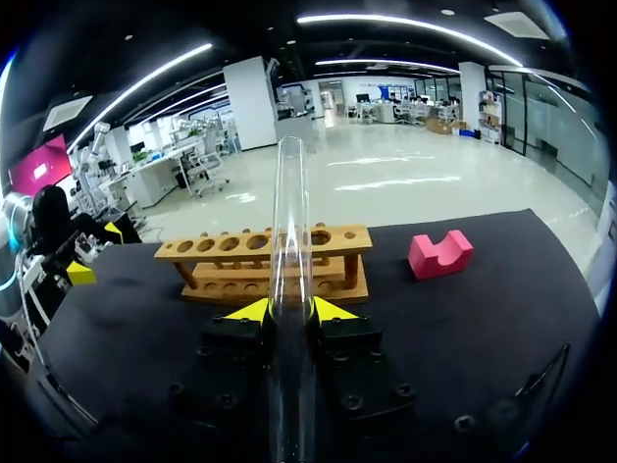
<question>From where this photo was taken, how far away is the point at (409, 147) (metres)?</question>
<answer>3.362 m.</answer>
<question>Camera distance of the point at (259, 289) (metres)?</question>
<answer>0.237 m.</answer>
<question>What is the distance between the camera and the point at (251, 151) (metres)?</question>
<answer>4.722 m.</answer>
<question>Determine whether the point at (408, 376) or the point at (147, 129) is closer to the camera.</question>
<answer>The point at (408, 376).</answer>
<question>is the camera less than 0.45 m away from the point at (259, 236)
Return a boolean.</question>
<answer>True</answer>
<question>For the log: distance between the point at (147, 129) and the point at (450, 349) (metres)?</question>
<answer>7.571 m.</answer>
